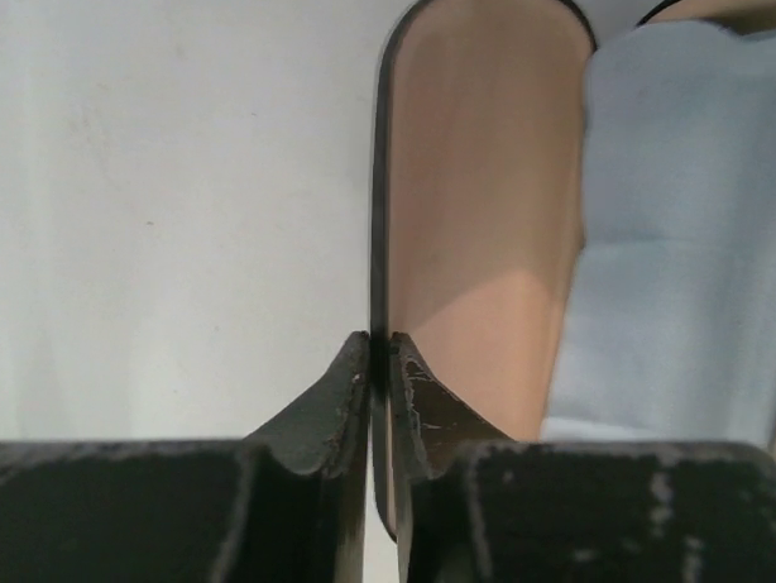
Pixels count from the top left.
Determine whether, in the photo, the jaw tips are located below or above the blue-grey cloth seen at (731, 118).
below
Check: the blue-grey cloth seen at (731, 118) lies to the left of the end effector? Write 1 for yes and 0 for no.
0
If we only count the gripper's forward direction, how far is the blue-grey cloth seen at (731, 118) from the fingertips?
around 3.0 centimetres
